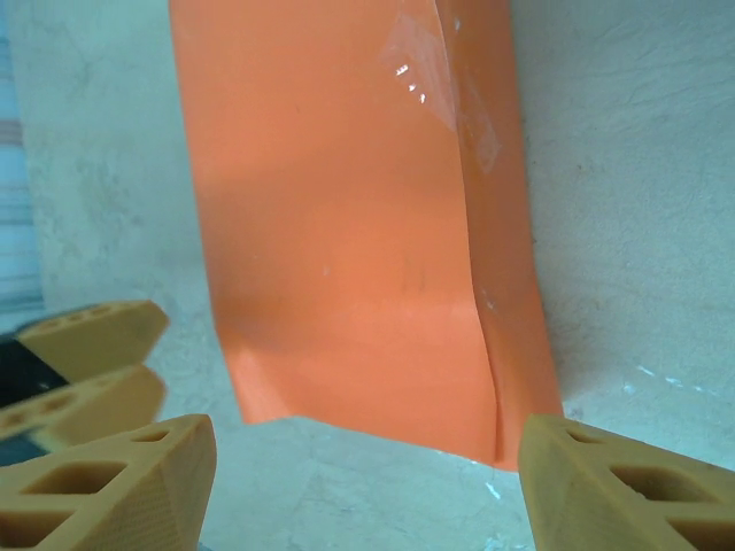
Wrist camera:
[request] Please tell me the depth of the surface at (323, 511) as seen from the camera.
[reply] 30.5 centimetres
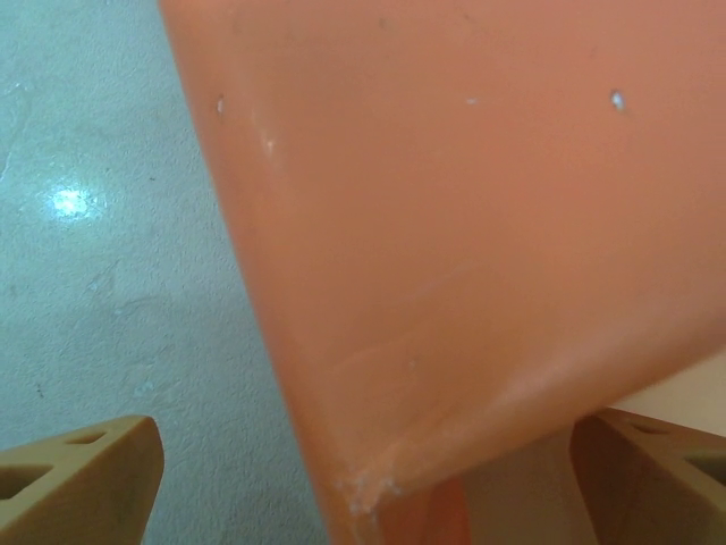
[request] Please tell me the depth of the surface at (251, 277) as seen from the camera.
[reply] 12.5 centimetres
